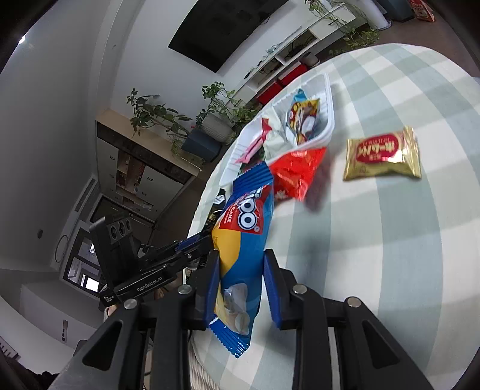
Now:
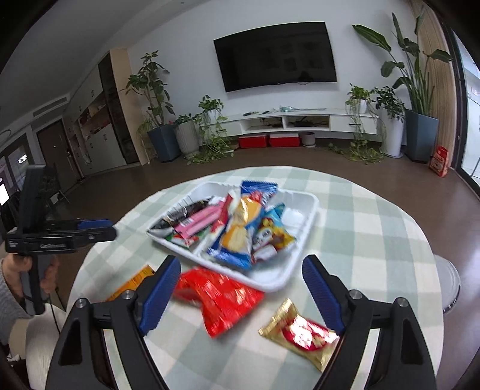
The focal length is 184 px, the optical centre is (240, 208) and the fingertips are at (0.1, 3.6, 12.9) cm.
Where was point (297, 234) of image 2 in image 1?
[325, 101]
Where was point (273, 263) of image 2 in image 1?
[319, 127]
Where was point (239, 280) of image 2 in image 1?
[300, 150]
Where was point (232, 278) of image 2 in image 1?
[294, 153]
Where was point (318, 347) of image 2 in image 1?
[391, 150]
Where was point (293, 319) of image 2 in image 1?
[358, 145]
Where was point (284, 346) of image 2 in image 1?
[370, 176]
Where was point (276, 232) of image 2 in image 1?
[304, 105]
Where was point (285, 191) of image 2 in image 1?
[301, 86]
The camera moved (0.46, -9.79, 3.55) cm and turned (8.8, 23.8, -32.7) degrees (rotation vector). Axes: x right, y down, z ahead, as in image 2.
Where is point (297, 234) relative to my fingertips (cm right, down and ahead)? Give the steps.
In image 1: (325, 101)
Lens distortion: too large to triangulate
Estimated depth ≈ 27.5 cm
Right of the camera ≈ 8.9 cm
Down from the camera ≈ 4.1 cm
From the fingertips = (right, down, depth) - fingertips = (8.9, 4.1, 27.5) - (0.1, 3.6, 12.9) = (8.8, 0.5, 14.6) cm
Is that point where the fingertips would close? no
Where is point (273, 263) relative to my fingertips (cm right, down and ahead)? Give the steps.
In image 1: (319, 127)
Lens distortion: significant, but it mostly cancels in the depth
With the camera's turn undone = (319, 127) rotated by (-8.8, -23.8, 32.7) degrees = (259, 192)
Shift in y = 192 - 263 = -71 px
Pixels from centre = 192 - 208 = -16 px
Depth = (focal length · move down - pixels from centre · move ahead) / shift = (184 · (-9.79) - (-16) · 3.55) / (-71) = (-1801.36 - (-56.8)) / (-71) = -1744.56 / (-71) = 24.6 cm
Right of the camera ≈ 4.6 cm
Down from the camera ≈ 7.6 cm
From the fingertips = (right, down, depth) - fingertips = (4.6, 7.6, 24.6) - (0.1, 3.6, 12.9) = (4.5, 4.0, 11.7) cm
Is that point where the fingertips would close? no
